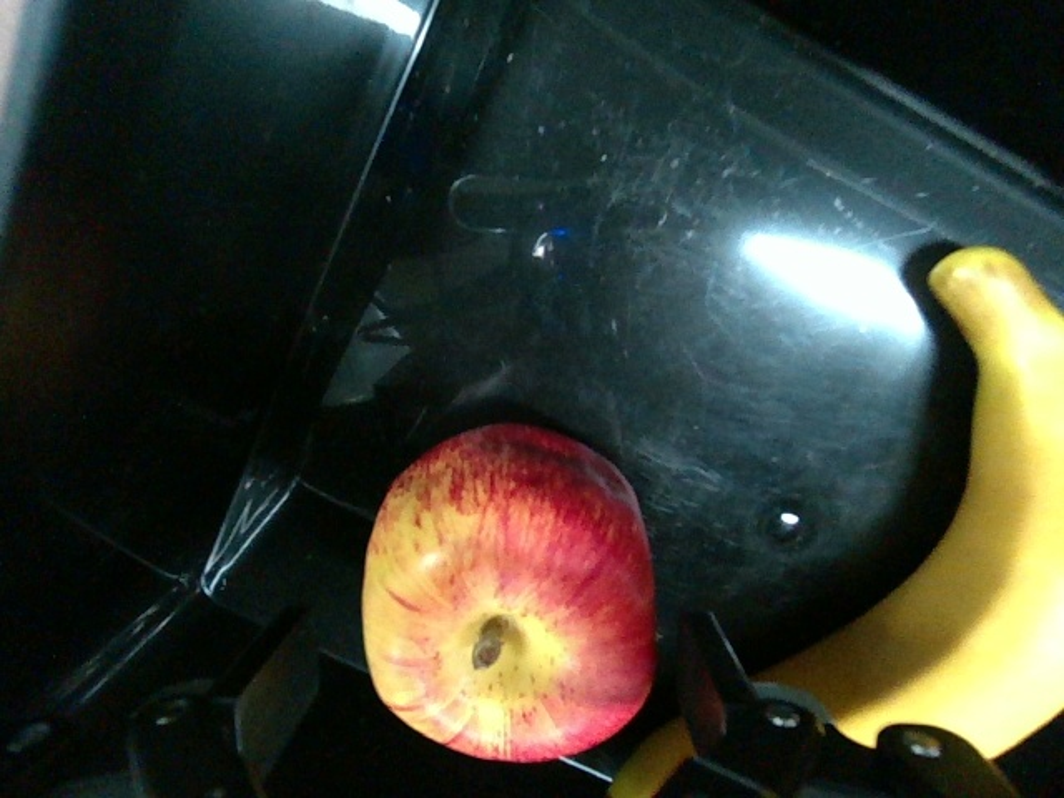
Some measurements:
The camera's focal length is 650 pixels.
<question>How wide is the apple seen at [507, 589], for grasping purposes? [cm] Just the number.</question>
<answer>5.9</answer>
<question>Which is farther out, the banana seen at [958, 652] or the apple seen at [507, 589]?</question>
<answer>banana</answer>
